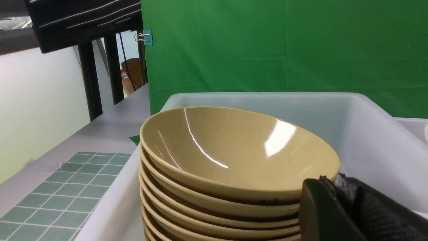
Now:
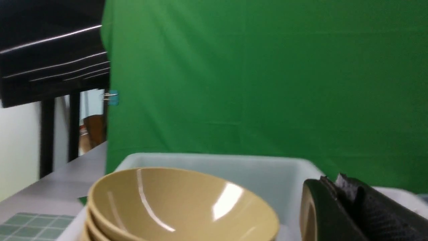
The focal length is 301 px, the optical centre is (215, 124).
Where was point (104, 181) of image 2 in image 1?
[152, 121]
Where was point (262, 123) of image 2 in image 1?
[312, 55]
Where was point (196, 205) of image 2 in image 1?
[246, 143]
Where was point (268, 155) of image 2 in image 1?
[318, 90]
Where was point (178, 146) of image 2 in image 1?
[221, 84]
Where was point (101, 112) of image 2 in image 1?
[138, 54]
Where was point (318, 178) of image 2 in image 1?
[376, 112]
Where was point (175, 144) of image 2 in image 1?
[218, 82]
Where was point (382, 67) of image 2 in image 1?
out of view
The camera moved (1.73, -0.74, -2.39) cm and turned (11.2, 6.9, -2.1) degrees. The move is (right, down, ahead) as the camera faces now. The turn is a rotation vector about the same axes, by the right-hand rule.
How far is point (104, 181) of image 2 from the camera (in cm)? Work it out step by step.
Same point in image 1: (152, 121)
Lens distortion: small
With the camera's turn undone = (152, 121) rotated by (-11.2, -6.9, 2.1) degrees = (111, 178)
Shift in x = 111 - 104 = 7 px, too small to triangulate
Estimated depth: about 36.1 cm
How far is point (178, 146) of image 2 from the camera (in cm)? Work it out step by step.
Same point in image 1: (221, 84)
Lens distortion: small
With the camera's turn undone = (221, 84) rotated by (-11.2, -6.9, 2.1) degrees = (185, 143)
Shift in x = 185 - 178 = 7 px, too small to triangulate
Estimated depth: about 66.7 cm
